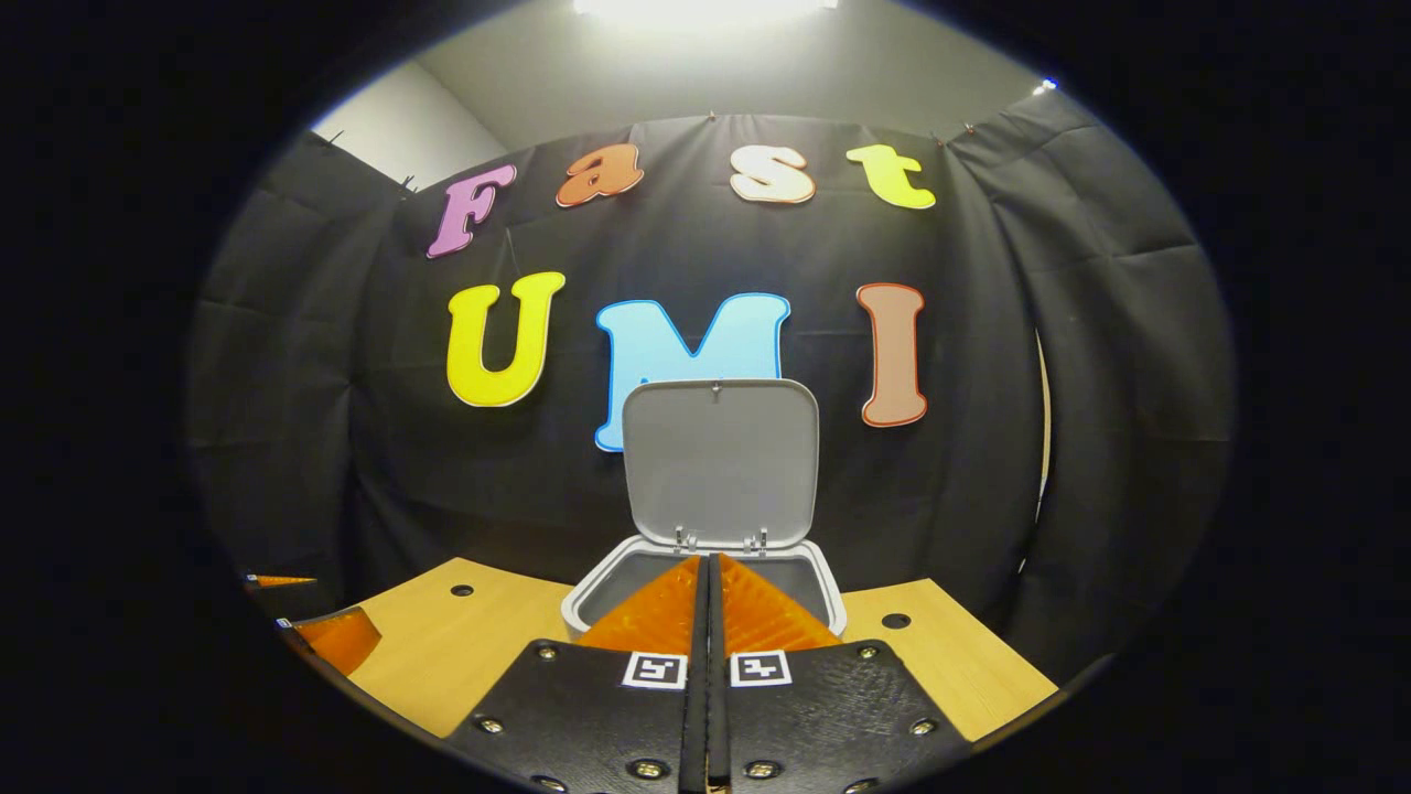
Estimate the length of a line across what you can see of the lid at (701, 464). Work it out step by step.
Real size ≈ 19.1 cm
Endpoints: (624, 464), (817, 464)
Size in the image = 817 − 624 = 193 px
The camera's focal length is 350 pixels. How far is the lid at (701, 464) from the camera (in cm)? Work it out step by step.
Distance = focal length × real size / size in the image = 350 × 19.1 / 193 = 34.6 cm
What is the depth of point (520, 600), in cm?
53.6
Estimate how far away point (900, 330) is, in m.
0.569
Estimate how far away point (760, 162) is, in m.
0.594
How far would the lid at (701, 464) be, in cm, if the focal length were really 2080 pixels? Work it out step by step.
Distance = focal length × real size / size in the image = 2080 × 19.1 / 193 = 205.8 cm
